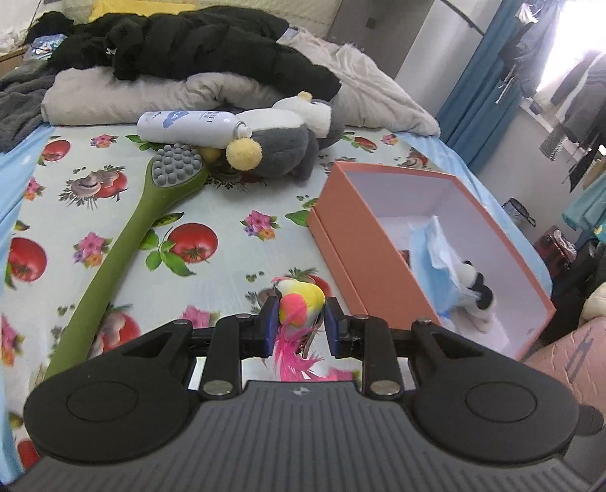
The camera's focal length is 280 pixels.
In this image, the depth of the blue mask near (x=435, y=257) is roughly 36.1 centimeters.
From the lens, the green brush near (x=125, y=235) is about 31.1 centimeters away.
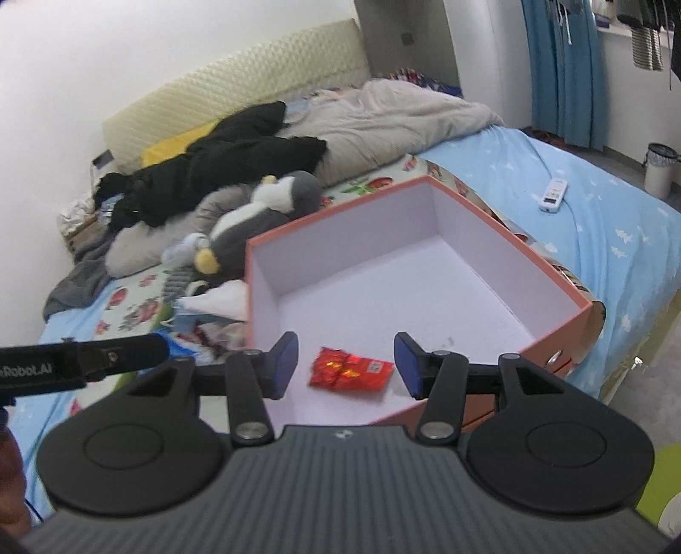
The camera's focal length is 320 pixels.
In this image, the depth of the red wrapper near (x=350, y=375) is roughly 36.7 centimeters.
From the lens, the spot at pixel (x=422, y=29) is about 168.7 centimeters away.
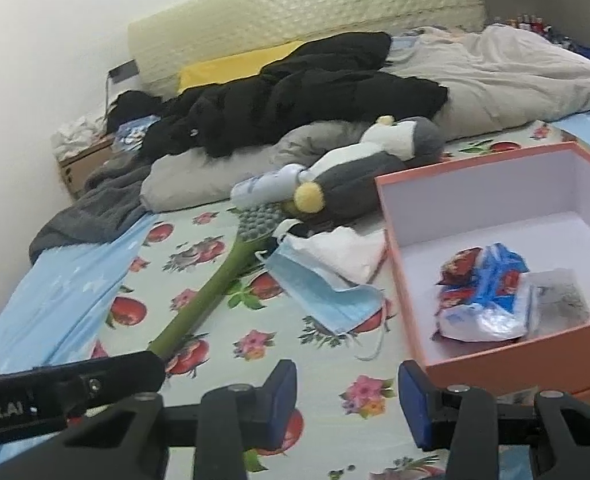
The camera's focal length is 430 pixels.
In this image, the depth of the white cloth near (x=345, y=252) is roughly 59.0 centimeters.
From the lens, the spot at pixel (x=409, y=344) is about 46.6 centimeters away.
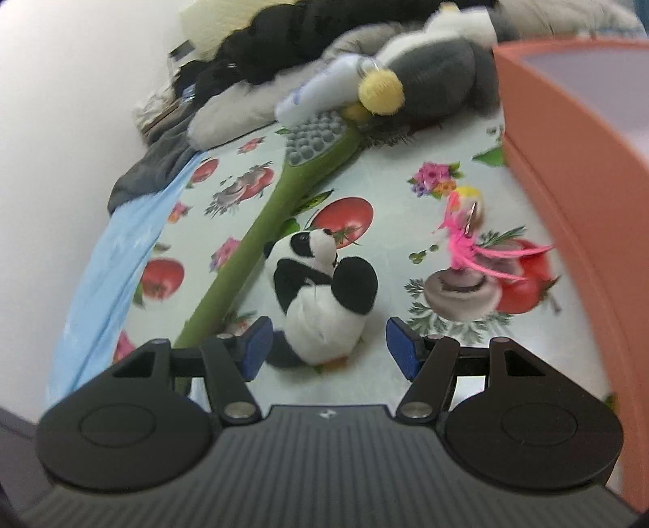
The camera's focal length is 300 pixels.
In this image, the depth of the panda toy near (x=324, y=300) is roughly 18.9 centimeters.
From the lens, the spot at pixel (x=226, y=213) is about 41.3 centimeters away.
